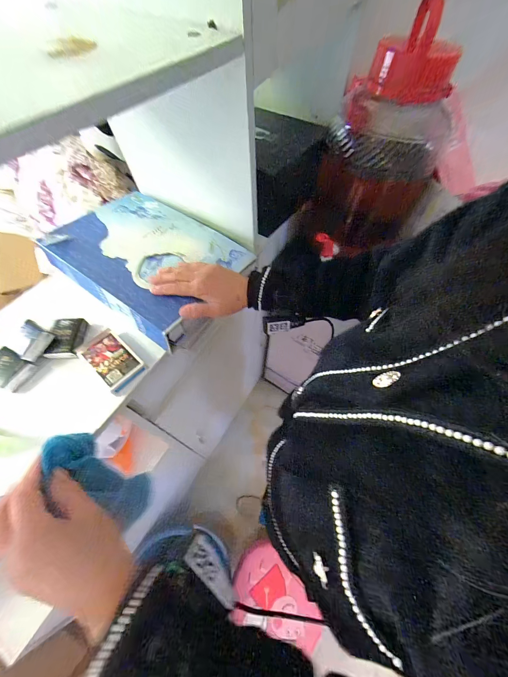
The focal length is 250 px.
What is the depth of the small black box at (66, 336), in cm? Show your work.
Edge pixels: (43, 355), (86, 321)
Physical size ~ 8.8 cm
Size in the image = sqrt((86 - 43)**2 + (355 - 321)**2) = 55 px
Depth = focal length * physical size / size in the image = 250 * 8.8 / 55 = 40.0 cm
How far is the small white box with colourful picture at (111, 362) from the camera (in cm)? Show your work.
Edge pixels: (92, 339), (130, 382)
Physical size ~ 8.7 cm
Size in the image = sqrt((130 - 92)**2 + (382 - 339)**2) = 57 px
Depth = focal length * physical size / size in the image = 250 * 8.7 / 57 = 38.2 cm
